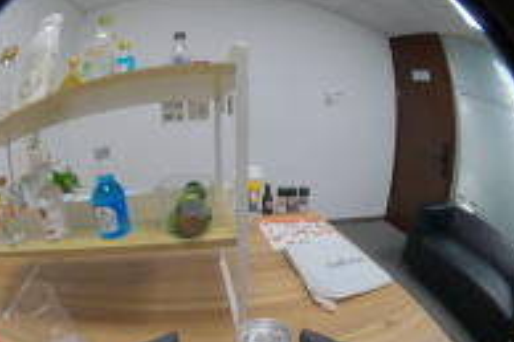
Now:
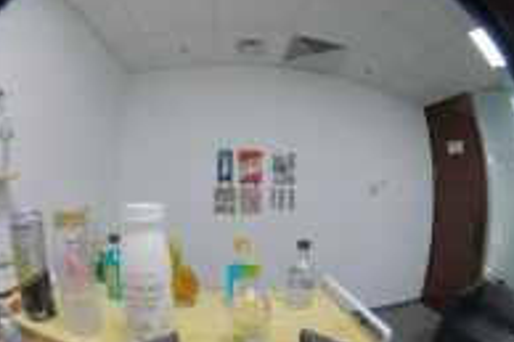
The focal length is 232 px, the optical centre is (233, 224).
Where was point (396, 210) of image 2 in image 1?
[354, 123]
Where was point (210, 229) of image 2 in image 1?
[160, 139]
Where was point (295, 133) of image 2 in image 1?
[245, 45]
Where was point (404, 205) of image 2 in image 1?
[363, 119]
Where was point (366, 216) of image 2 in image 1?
[322, 124]
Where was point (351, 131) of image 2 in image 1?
[304, 45]
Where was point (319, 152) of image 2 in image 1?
[270, 62]
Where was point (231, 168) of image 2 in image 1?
hidden
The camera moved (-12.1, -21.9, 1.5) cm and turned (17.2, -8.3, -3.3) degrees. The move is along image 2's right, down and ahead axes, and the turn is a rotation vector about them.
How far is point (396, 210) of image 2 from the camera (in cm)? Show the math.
In image 1: (354, 123)
Lens distortion: too large to triangulate
Estimated depth: about 203.5 cm
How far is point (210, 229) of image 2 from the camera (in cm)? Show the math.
In image 1: (160, 139)
Lens distortion: too large to triangulate
Estimated depth: about 202.8 cm
